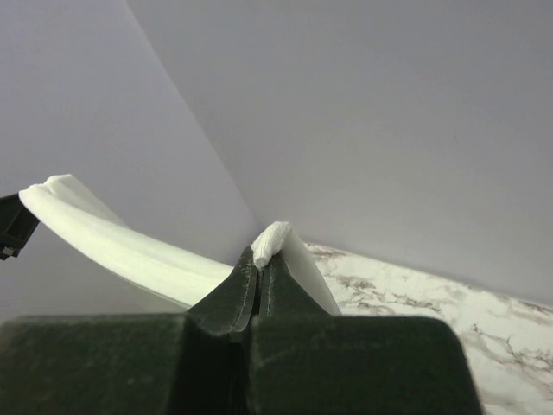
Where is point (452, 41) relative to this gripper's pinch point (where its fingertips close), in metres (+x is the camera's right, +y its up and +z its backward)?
(0.221, 0.228, -0.266)

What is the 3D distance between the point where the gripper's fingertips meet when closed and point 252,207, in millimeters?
929

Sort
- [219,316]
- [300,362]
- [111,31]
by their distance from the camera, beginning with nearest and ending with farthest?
1. [300,362]
2. [219,316]
3. [111,31]

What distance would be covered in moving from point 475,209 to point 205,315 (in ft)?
1.91

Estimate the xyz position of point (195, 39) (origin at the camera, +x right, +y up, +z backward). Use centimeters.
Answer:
(-17.9, 36.7, -72.6)

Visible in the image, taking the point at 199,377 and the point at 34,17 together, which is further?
the point at 34,17

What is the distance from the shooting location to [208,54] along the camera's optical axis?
0.73 metres

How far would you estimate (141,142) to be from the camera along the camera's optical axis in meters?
0.83

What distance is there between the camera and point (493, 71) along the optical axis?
40.7 centimetres

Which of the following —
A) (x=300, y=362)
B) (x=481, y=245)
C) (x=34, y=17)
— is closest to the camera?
(x=300, y=362)

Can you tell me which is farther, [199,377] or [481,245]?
[481,245]

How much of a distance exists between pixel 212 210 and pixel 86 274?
14.20 inches

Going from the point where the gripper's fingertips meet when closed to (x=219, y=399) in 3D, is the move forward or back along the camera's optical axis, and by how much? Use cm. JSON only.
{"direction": "back", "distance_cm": 9.5}

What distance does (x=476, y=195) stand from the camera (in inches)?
20.98

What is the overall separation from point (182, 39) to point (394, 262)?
697 millimetres

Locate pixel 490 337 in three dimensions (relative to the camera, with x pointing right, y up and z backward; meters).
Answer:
(0.360, -0.218, -0.570)

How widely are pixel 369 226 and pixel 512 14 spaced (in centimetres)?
47.3

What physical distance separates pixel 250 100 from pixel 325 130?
196 mm

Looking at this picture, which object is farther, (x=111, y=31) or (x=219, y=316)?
(x=111, y=31)

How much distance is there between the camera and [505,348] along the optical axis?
1.794 ft

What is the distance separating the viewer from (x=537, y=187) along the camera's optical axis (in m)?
0.46

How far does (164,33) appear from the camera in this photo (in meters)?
0.78

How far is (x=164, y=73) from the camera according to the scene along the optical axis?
854 mm

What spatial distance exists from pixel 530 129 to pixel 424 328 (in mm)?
506

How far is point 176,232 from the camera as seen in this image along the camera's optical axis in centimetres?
92.6

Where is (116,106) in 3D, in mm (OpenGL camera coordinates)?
(-380, 239, -786)

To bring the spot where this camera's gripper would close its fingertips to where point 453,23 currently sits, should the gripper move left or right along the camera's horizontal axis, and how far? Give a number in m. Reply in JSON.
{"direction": "right", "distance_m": 0.216}
